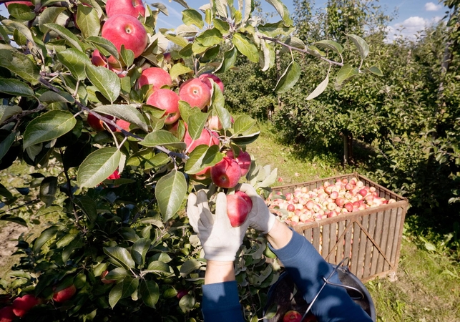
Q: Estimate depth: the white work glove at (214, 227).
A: ~0.91m
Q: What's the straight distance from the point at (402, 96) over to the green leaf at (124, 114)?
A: ~2.75m
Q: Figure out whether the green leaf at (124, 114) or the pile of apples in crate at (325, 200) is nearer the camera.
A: the green leaf
